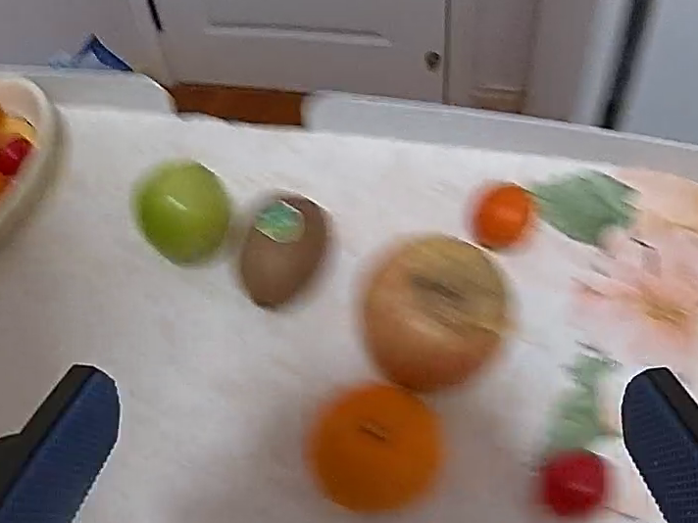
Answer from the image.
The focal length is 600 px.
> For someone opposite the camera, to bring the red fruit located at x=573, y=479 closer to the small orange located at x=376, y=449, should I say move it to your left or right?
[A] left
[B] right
[B] right
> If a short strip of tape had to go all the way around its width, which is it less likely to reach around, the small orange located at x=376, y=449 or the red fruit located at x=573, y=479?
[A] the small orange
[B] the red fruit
[A] the small orange
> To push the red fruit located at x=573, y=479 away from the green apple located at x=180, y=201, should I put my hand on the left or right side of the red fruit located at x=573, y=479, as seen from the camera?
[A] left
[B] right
[A] left
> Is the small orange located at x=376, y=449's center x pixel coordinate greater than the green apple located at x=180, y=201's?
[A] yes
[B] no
[A] yes
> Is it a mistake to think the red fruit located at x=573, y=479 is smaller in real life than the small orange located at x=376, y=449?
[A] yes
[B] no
[B] no
